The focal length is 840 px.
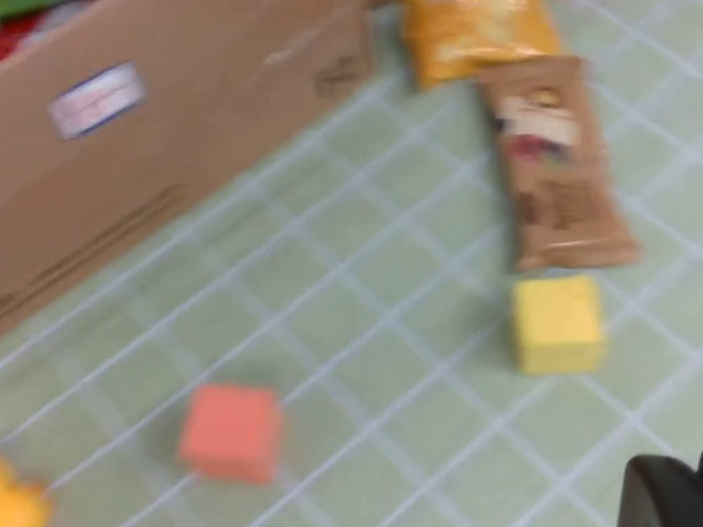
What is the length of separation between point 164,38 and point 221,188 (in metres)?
0.123

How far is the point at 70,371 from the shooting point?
1.486 feet

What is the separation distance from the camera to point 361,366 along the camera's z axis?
441 millimetres

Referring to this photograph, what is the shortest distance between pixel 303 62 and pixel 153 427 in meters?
0.219

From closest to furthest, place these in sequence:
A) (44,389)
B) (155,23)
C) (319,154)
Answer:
(155,23) < (44,389) < (319,154)

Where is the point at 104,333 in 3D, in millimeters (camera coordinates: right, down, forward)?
(-136, 39, 464)

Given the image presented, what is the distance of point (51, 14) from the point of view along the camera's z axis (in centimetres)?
46.4

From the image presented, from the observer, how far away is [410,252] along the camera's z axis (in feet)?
1.559

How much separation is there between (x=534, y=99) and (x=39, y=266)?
292 millimetres

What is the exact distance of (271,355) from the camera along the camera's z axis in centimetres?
44.9

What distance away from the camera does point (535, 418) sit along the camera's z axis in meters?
0.416

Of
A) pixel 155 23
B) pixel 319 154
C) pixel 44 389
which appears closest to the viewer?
pixel 155 23

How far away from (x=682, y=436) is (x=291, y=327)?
20.4 centimetres

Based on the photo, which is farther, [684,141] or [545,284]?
[684,141]

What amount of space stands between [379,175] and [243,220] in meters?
0.085

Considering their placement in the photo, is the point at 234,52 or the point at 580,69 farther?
the point at 580,69

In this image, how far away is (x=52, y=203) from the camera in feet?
1.380

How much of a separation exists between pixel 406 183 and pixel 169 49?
15.9 centimetres

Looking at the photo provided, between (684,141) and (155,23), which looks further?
(684,141)

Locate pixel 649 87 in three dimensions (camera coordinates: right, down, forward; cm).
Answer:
(17.9, -10.6, 51.6)

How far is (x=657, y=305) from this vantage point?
0.441 m

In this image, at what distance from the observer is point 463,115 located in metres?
0.522

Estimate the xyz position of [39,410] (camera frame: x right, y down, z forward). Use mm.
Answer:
(-163, 77, 442)
